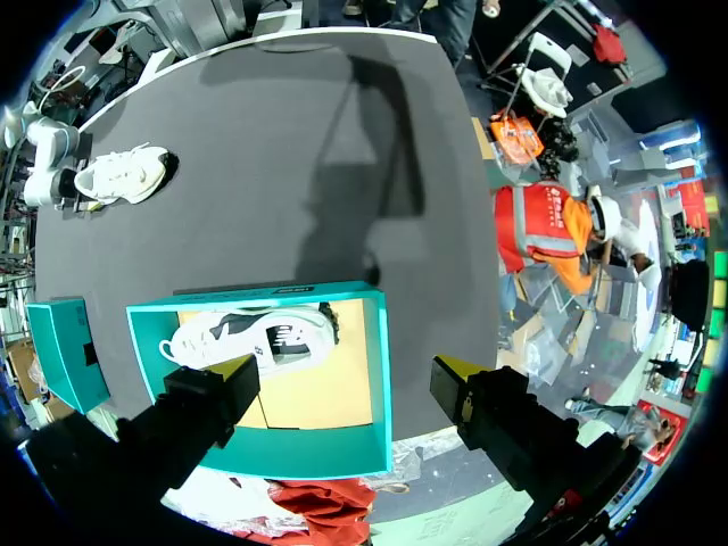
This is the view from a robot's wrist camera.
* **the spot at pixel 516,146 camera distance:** 1.195 m.
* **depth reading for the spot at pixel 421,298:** 0.416 m.
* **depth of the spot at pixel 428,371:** 0.424 m.
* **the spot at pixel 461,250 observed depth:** 0.420 m.
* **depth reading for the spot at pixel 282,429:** 0.389 m.
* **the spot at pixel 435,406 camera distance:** 0.429 m.
